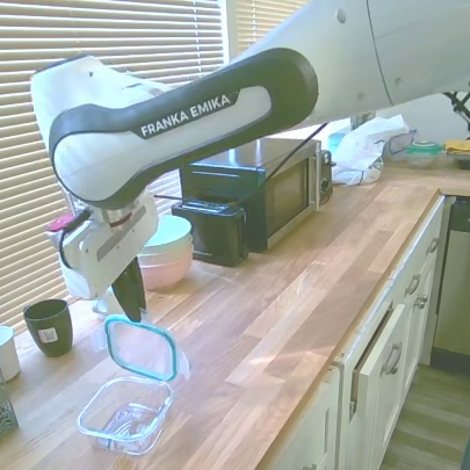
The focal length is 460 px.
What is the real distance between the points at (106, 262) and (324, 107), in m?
0.328
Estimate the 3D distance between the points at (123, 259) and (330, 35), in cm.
37.6
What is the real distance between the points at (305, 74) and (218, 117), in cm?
7.6
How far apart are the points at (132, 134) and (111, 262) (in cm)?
22.8
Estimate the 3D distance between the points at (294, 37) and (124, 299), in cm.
42.4
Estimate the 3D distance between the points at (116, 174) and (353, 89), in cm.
21.5
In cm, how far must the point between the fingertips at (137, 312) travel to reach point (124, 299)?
3.8
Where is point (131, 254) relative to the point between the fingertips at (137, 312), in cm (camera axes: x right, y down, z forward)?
0.5, -8.4, -5.7
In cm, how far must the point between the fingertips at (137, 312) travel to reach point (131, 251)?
10.6
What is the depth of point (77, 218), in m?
0.537
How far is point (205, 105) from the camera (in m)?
0.368
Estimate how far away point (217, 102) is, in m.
0.365
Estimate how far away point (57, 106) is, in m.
0.484
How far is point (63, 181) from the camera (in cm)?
42.6
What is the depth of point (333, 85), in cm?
36.6
